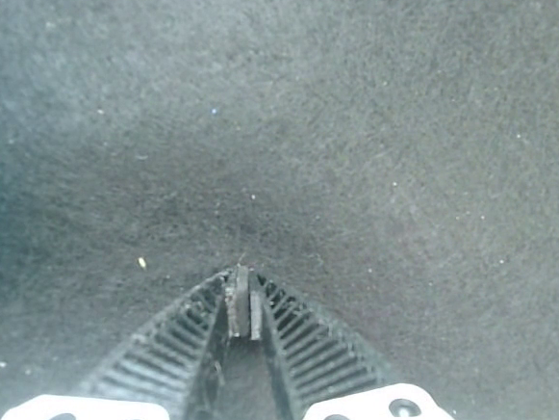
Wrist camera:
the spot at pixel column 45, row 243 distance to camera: 12.9 cm
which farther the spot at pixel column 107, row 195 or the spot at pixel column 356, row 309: the spot at pixel column 356, row 309
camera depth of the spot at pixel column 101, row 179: 13.2 cm
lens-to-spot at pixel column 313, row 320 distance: 10.3 cm
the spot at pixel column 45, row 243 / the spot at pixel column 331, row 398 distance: 9.5 cm
